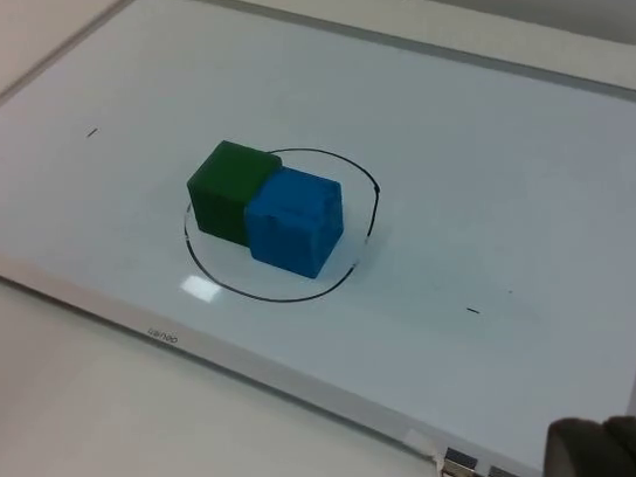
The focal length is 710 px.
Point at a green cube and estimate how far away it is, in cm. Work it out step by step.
Location: (230, 177)
Opposite edges: (209, 233), (245, 147)
Size in pixels = sqrt((245 - 209)**2 + (233 - 147)**2) = 93 px
Real size ~ 6.7 cm
Distance from the camera = focal length * real size / size in pixels = 710 * 6.7 / 93 = 51.2 cm
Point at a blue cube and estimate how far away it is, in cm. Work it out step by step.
Location: (294, 215)
Opposite edges: (278, 267), (309, 174)
Size in pixels = sqrt((309 - 278)**2 + (267 - 174)**2) = 98 px
Real size ~ 6.8 cm
Distance from the camera = focal length * real size / size in pixels = 710 * 6.8 / 98 = 49.3 cm
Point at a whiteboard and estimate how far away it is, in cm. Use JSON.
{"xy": [493, 315], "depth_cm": 46.6}
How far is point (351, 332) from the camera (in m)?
0.462
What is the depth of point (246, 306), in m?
0.479
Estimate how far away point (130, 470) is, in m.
0.411
